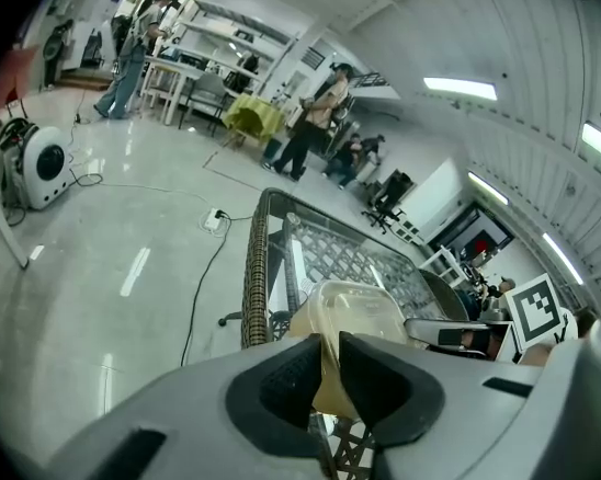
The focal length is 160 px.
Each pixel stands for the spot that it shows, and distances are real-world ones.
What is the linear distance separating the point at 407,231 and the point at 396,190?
178.9cm

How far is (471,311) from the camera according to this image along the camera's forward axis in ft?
4.682

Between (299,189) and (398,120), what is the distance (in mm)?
3991

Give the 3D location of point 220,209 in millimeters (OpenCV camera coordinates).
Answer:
(-577, -221, 1166)

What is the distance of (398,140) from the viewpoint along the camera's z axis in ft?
11.870

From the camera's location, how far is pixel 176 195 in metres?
1.029

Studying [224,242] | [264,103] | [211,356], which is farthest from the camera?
[264,103]

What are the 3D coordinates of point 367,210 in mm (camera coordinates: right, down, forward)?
(1541, -692, 3610)

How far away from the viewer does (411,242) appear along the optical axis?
4.513 m

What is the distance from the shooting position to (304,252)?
282mm

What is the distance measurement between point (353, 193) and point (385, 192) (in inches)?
49.33

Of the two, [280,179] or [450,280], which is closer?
[280,179]

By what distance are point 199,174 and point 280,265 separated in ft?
4.902

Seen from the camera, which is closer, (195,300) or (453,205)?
(195,300)

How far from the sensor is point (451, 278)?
3.520m

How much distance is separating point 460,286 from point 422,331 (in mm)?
3572

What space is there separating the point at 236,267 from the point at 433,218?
522.9cm

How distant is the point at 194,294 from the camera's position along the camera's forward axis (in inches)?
28.06

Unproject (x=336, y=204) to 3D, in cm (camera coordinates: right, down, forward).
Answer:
(57.5, -59.1, 265.1)

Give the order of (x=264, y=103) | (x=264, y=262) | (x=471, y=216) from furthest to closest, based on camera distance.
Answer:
(x=471, y=216)
(x=264, y=103)
(x=264, y=262)

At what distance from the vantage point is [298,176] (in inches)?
93.77

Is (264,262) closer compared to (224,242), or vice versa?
(264,262)

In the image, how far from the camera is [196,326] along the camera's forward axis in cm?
62.3
